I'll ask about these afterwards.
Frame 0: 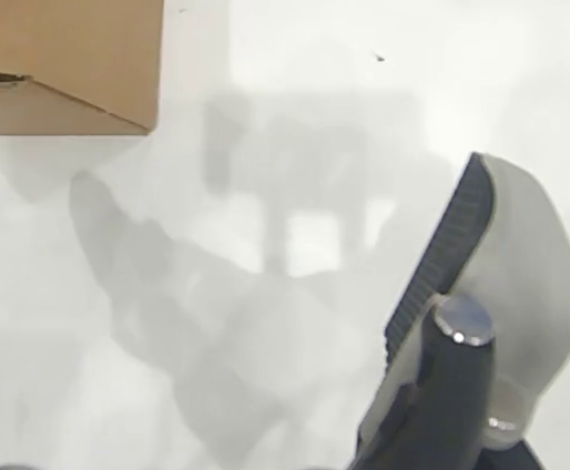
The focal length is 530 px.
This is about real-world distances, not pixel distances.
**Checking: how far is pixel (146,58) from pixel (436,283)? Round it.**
5 inches.

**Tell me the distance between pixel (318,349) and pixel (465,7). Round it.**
5 inches.

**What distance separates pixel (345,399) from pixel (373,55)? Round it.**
4 inches.

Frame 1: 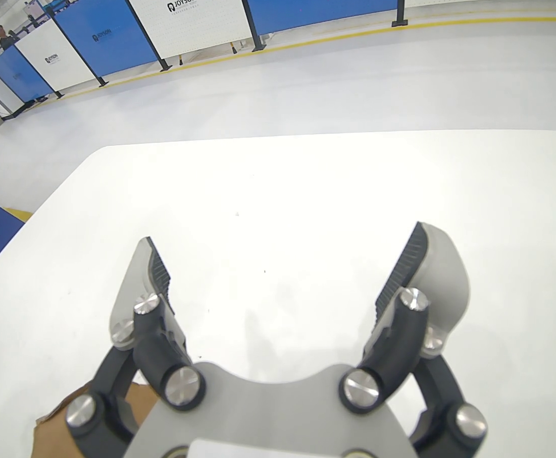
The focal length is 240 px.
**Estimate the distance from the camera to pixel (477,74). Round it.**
59 inches.

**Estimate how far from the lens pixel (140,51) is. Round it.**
126 inches.

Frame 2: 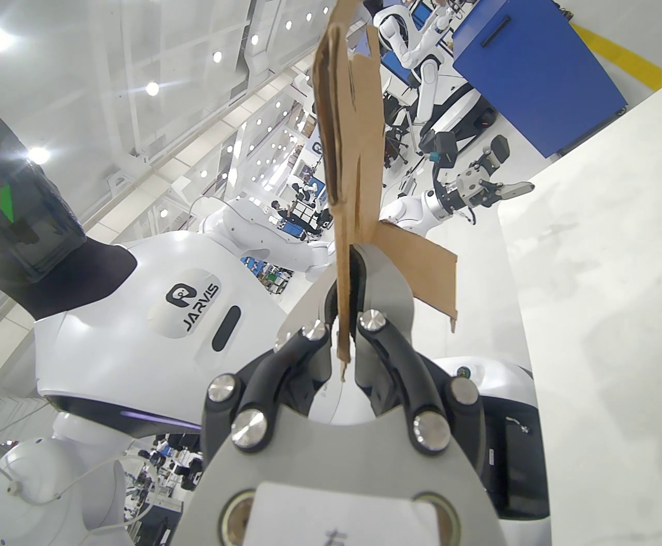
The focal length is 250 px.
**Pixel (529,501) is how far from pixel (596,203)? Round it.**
29 inches.

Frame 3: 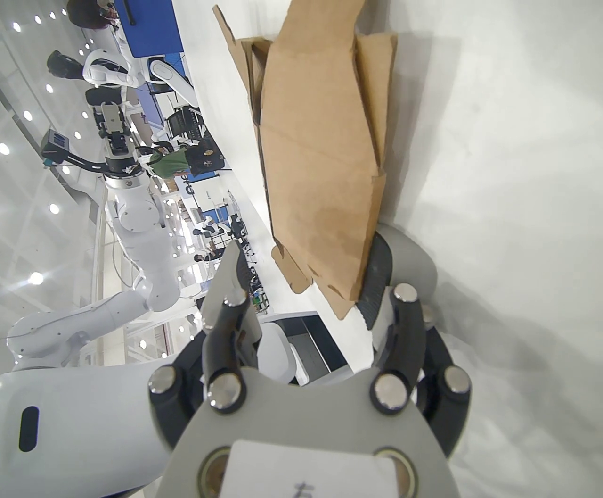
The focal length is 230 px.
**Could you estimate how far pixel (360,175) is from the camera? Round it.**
3 inches.

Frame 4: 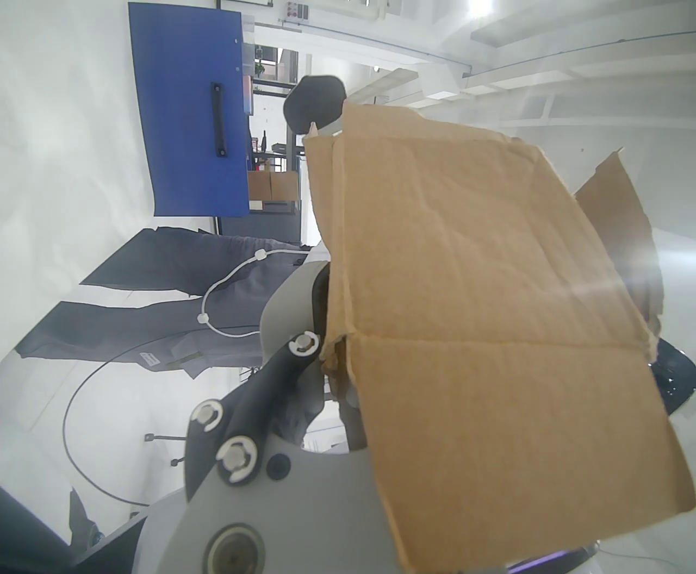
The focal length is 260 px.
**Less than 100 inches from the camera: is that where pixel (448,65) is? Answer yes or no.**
No.

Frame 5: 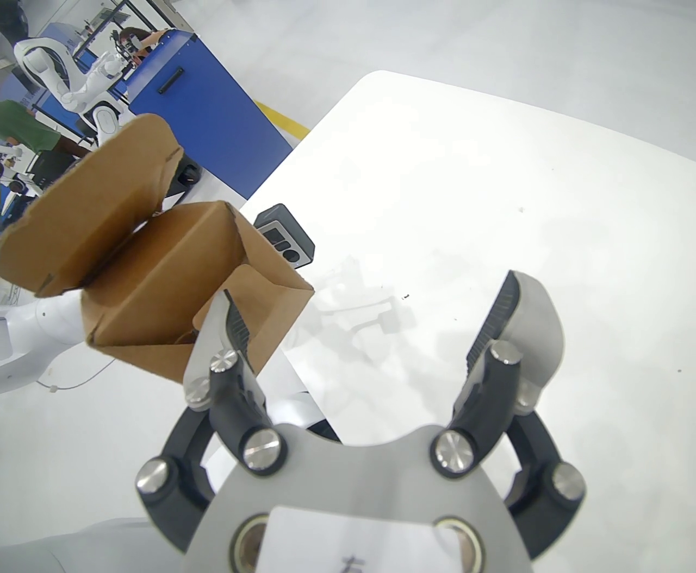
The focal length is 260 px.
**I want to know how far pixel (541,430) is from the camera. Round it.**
3 inches.

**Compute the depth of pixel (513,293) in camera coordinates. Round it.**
4 inches.

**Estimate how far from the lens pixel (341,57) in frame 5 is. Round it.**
82 inches.

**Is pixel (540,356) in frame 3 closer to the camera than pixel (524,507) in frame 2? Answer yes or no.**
Yes.

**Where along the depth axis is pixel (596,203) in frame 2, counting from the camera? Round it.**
17 inches.

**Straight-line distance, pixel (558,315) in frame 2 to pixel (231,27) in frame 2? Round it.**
259 inches.

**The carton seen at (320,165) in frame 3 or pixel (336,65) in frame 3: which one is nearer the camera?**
Pixel (336,65) in frame 3.

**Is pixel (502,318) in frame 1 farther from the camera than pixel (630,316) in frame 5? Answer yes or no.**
No.

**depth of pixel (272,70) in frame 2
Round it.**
232 inches.

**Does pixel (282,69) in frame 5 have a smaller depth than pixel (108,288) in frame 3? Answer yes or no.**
Yes.

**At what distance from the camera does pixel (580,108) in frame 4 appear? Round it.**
186 inches.

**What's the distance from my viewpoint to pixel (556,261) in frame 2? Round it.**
18 inches.

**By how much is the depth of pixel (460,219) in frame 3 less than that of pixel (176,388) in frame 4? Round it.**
91 inches.

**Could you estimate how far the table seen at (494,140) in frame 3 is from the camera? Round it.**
2 inches.

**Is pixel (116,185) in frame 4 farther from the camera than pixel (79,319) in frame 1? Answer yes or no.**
Yes.

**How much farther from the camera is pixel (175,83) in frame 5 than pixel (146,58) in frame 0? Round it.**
32 inches.

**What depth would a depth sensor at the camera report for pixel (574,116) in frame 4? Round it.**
192 inches.

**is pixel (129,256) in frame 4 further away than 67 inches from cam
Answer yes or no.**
No.

